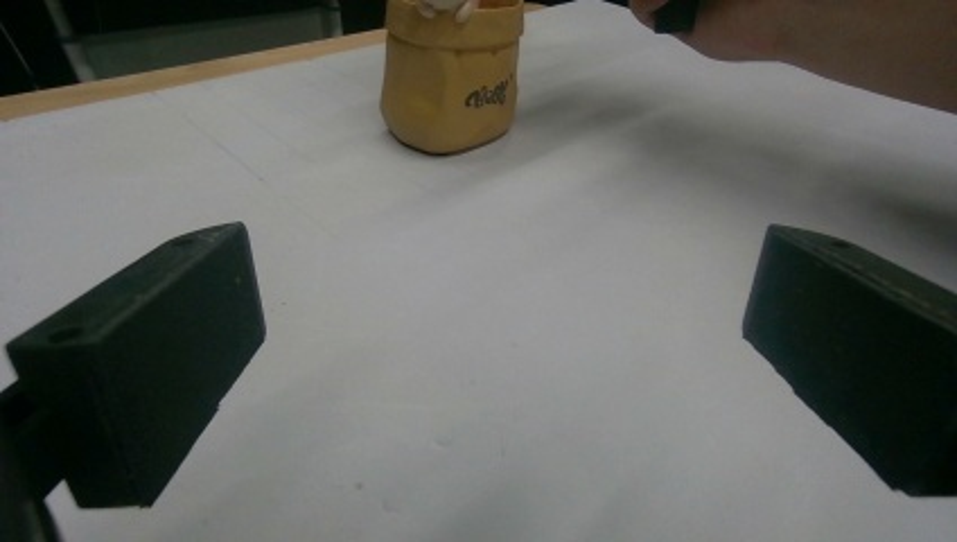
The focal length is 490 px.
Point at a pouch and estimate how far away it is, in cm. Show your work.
Pixel: (450, 84)
Opposite edges: (384, 76), (515, 76)
Apparent size = 515 − 384 = 131 px
Physical size ≈ 7.6 cm
Depth = focal length × physical size / apparent size = 490 × 7.6 / 131 = 28.4 cm
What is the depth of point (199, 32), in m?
1.455
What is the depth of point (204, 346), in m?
0.071
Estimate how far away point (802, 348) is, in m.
0.077
